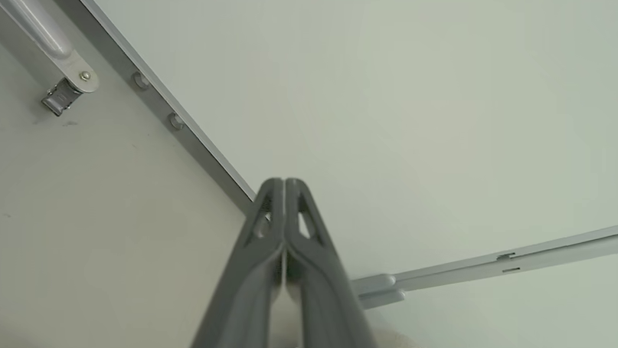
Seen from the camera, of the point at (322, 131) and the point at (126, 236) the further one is the point at (322, 131).
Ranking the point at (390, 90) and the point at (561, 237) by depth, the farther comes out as the point at (561, 237).
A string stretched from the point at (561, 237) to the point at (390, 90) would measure 0.48 m.
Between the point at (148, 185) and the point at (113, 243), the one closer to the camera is the point at (113, 243).
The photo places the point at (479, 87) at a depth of 0.58 m.
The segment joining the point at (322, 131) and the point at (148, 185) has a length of 0.33 m.
